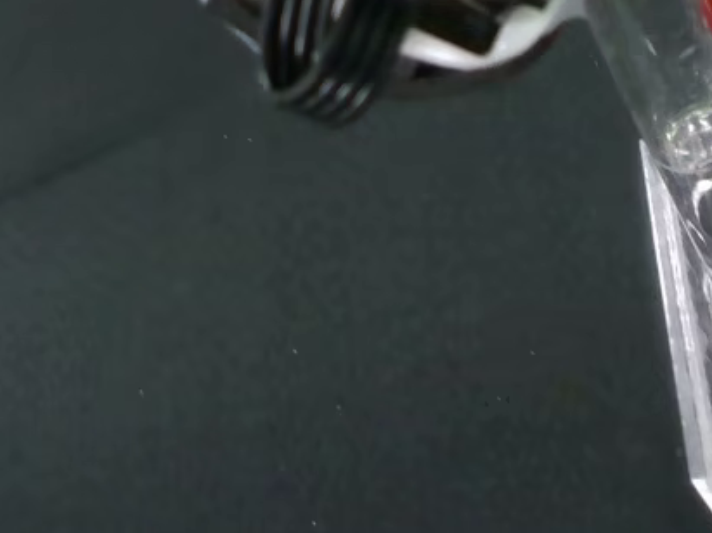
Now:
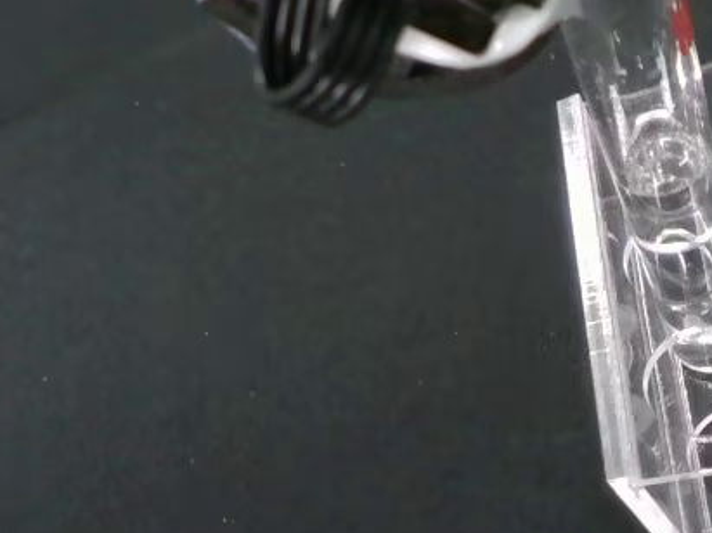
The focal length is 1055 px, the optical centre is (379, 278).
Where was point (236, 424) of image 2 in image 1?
[324, 435]
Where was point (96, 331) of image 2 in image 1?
[190, 348]
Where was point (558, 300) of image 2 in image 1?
[630, 323]
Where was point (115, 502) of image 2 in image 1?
[211, 506]
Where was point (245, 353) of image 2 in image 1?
[332, 370]
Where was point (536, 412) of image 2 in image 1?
[610, 427]
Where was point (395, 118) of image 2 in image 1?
[473, 152]
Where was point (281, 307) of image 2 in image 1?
[366, 327]
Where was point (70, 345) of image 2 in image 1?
[166, 360]
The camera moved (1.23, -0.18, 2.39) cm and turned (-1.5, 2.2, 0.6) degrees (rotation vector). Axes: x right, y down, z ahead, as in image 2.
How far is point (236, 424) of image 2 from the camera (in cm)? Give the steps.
In image 1: (324, 435)
Lens distortion: small
Without the rotation = (324, 435) rotated by (1.5, -2.2, -0.6) degrees = (285, 408)
Disparity in x = 285 − 236 = 49 px
Pixels from centre = 285 − 379 = -94 px
Depth = (focal length × move right − pixels from centre × move ahead) / disparity = (1055 × 1.23 − (-94) × 2.39) / 49 = (1297.65 − (-224.66)) / 49 = 1522.31 / 49 = 31.1 cm
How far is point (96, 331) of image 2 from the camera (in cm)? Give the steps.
In image 1: (190, 348)
Lens distortion: small
Without the rotation = (190, 348) rotated by (1.5, -2.2, -0.6) degrees = (149, 323)
Disparity in x = 149 − 96 = 53 px
Pixels from centre = 149 − 379 = -230 px
Depth = (focal length × move right − pixels from centre × move ahead) / disparity = (1055 × 1.23 − (-230) × 2.39) / 53 = (1297.65 − (-549.7)) / 53 = 1847.35 / 53 = 34.9 cm
